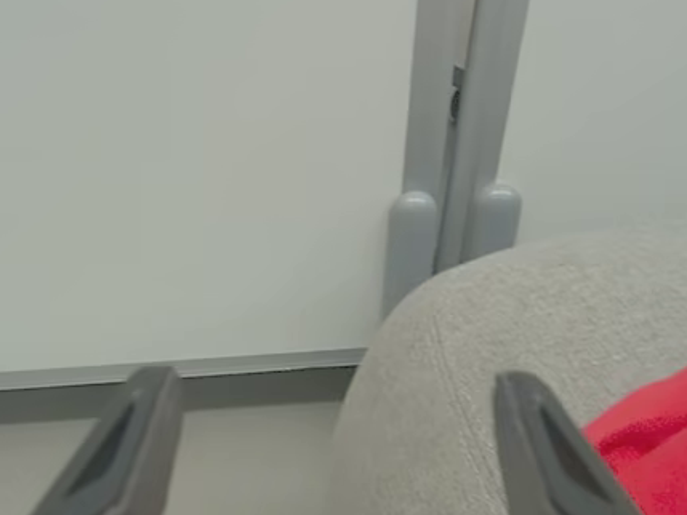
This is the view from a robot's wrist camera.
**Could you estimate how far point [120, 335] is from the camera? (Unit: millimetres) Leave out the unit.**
671

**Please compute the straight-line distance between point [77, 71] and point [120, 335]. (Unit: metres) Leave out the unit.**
0.230

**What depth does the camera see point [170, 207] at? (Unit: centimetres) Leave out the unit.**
61.8

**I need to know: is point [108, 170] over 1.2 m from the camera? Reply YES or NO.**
NO

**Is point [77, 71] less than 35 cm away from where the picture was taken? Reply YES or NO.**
NO

